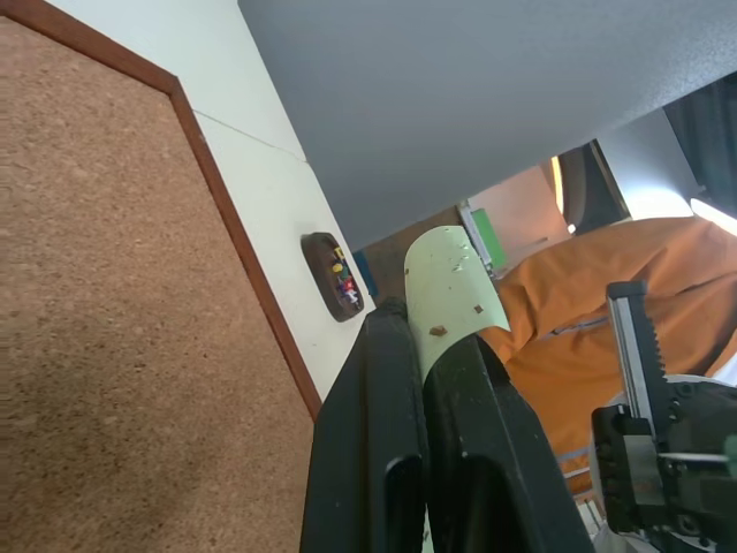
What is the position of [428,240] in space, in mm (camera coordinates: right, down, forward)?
(14, -9, 103)

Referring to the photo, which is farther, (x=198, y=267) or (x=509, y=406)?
(x=198, y=267)

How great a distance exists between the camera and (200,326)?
19.9 cm

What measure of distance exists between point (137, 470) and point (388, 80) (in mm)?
673

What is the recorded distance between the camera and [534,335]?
825 millimetres

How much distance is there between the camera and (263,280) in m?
0.28

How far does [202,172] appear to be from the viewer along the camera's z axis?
0.27m

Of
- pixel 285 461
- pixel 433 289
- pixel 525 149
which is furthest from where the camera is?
pixel 525 149

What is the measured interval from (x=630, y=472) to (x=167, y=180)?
23.9cm

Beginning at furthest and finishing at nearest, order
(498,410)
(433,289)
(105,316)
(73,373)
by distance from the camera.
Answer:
(105,316)
(73,373)
(433,289)
(498,410)

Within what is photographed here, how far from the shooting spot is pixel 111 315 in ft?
0.50

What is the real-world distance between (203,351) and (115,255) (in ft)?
0.17

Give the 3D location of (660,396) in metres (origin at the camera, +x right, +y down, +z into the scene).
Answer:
(0.112, 0.044, 0.172)

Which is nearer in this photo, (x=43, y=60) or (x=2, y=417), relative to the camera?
(x=2, y=417)

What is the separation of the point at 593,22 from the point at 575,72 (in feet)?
0.24

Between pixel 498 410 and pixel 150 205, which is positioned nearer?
pixel 498 410

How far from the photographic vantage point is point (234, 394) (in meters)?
0.20

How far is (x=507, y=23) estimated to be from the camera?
655 mm

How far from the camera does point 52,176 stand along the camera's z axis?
6.09 inches

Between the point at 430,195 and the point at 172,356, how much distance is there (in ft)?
2.42

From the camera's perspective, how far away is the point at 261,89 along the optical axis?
1.689ft

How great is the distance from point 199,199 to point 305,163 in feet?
1.14

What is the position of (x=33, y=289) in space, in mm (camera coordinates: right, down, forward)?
(-97, 2, 130)
